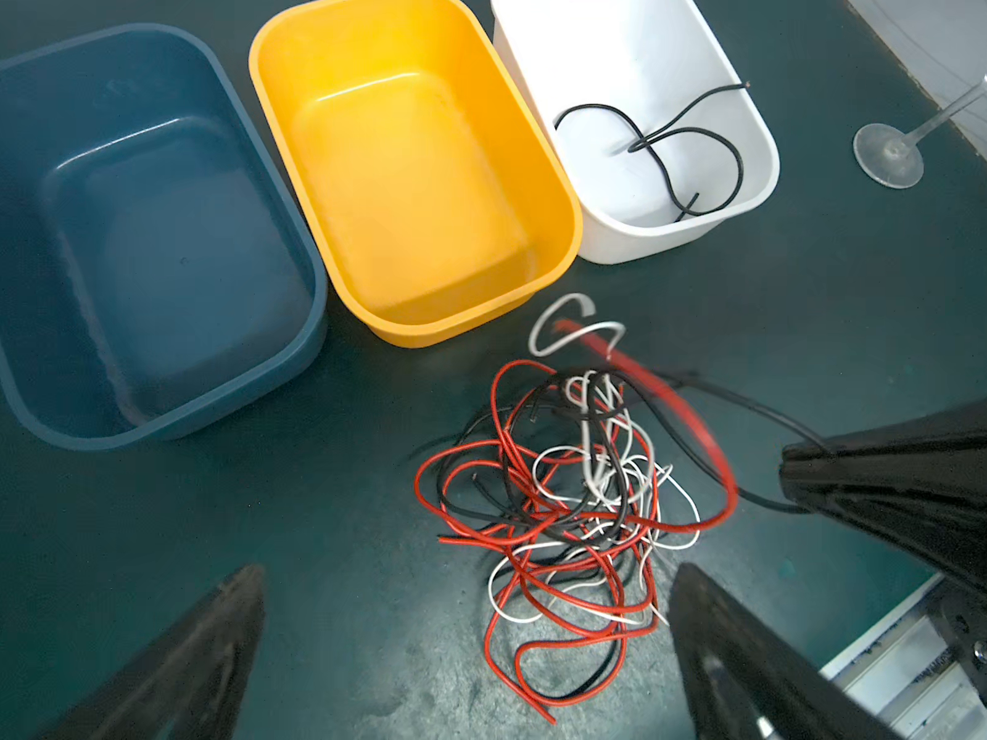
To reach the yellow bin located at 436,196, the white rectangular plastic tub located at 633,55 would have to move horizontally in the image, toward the left.
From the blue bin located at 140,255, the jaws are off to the right as seen in the photo.
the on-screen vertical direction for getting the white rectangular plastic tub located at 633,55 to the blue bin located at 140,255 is down
